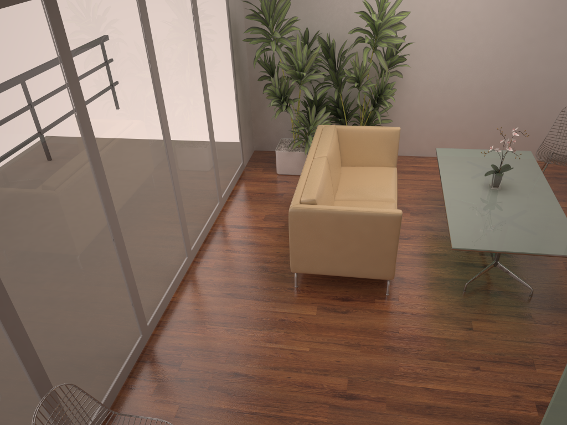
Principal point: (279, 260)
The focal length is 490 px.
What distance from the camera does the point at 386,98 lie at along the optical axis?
5420mm

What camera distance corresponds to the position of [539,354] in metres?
3.51

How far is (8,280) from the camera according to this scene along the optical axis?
2.27 metres

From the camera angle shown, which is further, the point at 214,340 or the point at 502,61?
the point at 502,61

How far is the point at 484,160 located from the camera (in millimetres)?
4841

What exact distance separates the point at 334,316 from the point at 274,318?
48 cm

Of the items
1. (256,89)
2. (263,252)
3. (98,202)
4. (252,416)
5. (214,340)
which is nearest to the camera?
(98,202)

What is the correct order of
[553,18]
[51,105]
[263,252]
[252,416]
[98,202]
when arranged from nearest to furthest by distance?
[51,105] → [98,202] → [252,416] → [263,252] → [553,18]

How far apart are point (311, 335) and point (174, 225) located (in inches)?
58.1

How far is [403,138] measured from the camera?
20.4 ft

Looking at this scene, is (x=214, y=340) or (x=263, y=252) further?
(x=263, y=252)

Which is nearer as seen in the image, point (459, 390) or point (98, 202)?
point (98, 202)

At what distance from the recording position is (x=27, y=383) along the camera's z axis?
246 cm

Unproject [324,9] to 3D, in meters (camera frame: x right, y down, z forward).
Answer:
(0.51, -2.82, 5.51)

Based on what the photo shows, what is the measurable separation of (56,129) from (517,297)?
3590 millimetres

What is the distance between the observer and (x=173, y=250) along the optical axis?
416 cm

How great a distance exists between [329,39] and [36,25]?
11.9 ft

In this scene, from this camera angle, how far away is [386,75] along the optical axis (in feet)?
17.1

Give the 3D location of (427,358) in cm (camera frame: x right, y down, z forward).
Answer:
(106, 71, 354)

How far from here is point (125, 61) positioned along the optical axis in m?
3.15

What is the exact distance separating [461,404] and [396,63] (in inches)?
148

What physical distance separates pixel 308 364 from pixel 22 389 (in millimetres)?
1856

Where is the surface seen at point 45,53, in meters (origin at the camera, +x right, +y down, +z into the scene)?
(-1.15, -1.02, 2.40)
